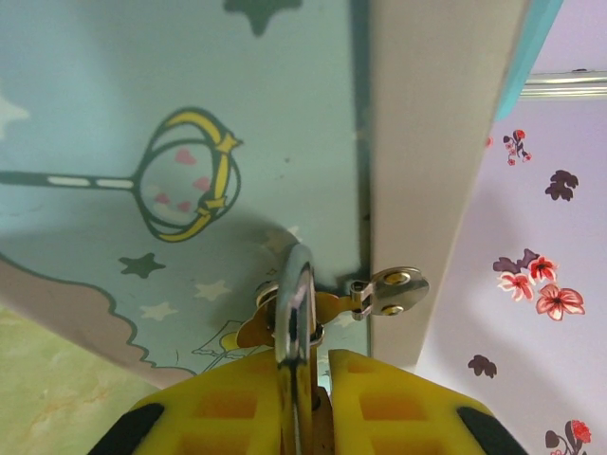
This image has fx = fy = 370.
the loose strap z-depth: not visible
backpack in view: no
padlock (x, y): (295, 312)
